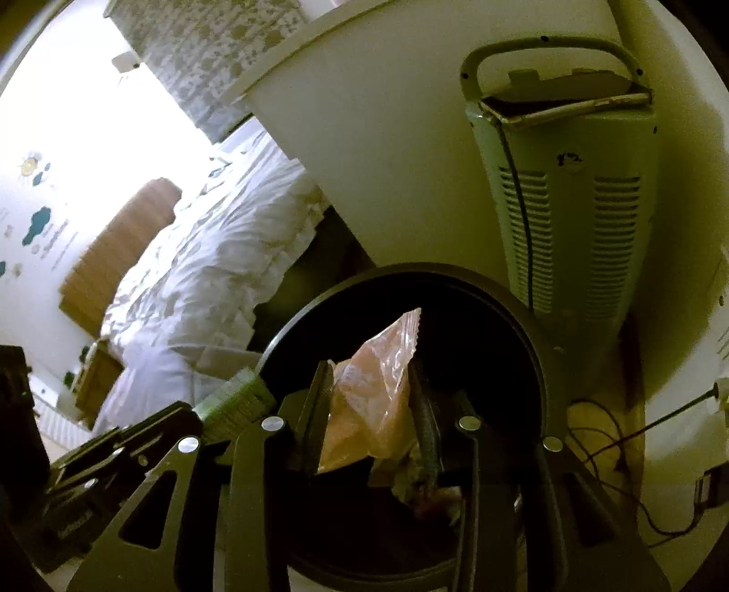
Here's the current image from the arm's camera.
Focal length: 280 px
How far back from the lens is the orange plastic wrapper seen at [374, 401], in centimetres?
10.5 cm
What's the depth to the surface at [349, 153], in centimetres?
40.6 cm
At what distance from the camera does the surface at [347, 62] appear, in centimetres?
27.3 cm
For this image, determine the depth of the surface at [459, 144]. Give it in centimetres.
34.1 cm
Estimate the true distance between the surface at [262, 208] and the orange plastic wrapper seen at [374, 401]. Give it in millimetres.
739 mm
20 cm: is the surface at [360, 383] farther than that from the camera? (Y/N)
N
